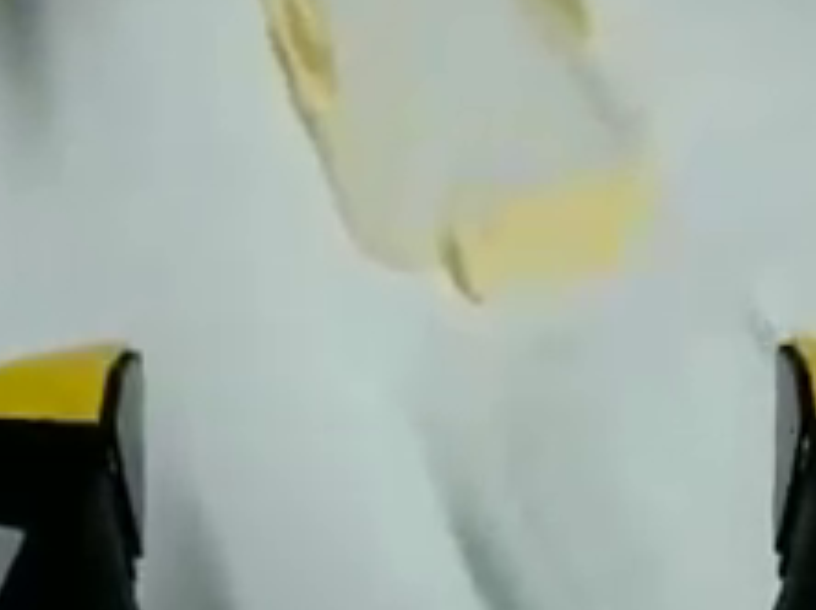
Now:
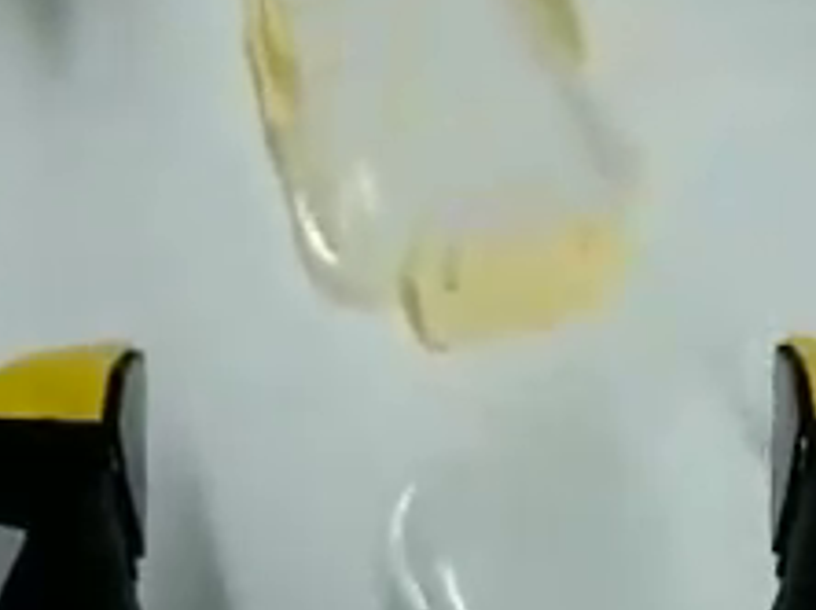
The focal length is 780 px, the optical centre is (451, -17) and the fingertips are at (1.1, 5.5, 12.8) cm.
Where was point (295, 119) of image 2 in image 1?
[332, 103]
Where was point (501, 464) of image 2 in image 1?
[542, 404]
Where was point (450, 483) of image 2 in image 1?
[496, 424]
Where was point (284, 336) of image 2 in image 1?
[330, 299]
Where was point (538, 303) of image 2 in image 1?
[563, 260]
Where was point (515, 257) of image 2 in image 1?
[541, 221]
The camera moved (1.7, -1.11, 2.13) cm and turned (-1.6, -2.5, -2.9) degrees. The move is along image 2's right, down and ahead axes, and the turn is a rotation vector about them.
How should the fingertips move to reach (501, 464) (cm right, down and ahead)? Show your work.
Same point in image 1: (542, 404)
Lens distortion: too large to triangulate
Depth ≈ 17.4 cm
Right of the camera ≈ 1.3 cm
Down from the camera ≈ 12.5 cm
From the fingertips = (right, down, depth) - fingertips = (1.3, 12.5, 17.4) - (1.1, 5.5, 12.8) = (0.2, 7.0, 4.6) cm
Between the fingers? no
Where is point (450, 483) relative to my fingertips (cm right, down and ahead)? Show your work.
Same point in image 1: (496, 424)
Lens distortion: too large to triangulate
Depth ≈ 16.9 cm
Right of the camera ≈ 0.0 cm
Down from the camera ≈ 12.7 cm
From the fingertips = (right, down, depth) - fingertips = (0.0, 12.7, 16.9) - (1.1, 5.5, 12.8) = (-1.1, 7.2, 4.1) cm
Between the fingers? no
